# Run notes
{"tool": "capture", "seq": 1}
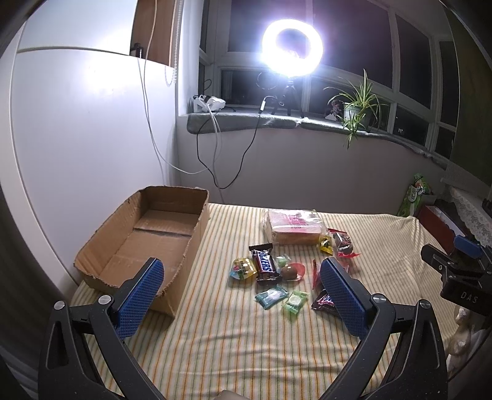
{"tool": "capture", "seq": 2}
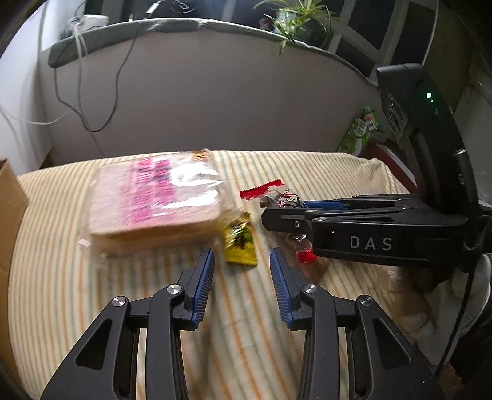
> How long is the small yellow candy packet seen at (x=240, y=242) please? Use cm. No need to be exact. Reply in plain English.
At full length, the small yellow candy packet seen at (x=240, y=242) measures close to 4cm.
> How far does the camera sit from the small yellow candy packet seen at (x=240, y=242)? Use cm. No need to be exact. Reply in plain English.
The range from the camera to the small yellow candy packet seen at (x=240, y=242) is 15cm.
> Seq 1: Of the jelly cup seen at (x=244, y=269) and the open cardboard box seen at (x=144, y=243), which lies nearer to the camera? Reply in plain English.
Comparing the jelly cup seen at (x=244, y=269) with the open cardboard box seen at (x=144, y=243), the nearer to the camera is the jelly cup.
